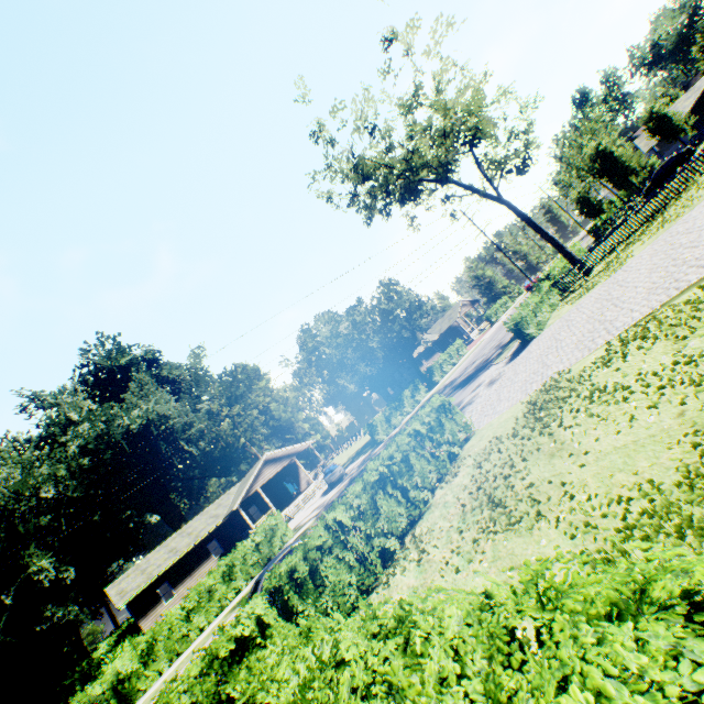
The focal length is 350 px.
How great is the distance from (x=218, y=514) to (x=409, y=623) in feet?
129

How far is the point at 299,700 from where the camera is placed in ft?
11.0

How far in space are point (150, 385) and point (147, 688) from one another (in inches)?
1646

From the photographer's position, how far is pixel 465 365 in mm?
35938

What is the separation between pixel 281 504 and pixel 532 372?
113ft

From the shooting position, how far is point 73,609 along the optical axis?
118 feet

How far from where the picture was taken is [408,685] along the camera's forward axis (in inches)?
94.0

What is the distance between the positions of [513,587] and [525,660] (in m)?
0.42

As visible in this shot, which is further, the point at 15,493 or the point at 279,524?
the point at 15,493

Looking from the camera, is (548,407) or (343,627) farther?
(548,407)

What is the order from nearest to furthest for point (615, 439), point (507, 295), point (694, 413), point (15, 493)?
point (694, 413)
point (615, 439)
point (15, 493)
point (507, 295)

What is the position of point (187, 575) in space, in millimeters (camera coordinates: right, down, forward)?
(-15286, 20807, 32719)

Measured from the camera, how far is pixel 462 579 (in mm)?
6559

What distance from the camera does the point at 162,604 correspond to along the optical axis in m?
30.8

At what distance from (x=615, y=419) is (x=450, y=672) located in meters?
5.76

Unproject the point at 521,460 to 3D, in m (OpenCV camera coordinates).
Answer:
(3.65, 2.33, 7.57)

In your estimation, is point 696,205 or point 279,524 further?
point 279,524

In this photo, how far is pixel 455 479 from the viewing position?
10.6m

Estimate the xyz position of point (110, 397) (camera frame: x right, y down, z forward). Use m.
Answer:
(-37.64, 7.12, 54.88)

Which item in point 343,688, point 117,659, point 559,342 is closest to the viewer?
point 343,688

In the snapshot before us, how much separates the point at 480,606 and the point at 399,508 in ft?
26.8

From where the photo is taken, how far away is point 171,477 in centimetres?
4769

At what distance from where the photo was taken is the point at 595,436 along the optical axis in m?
6.45
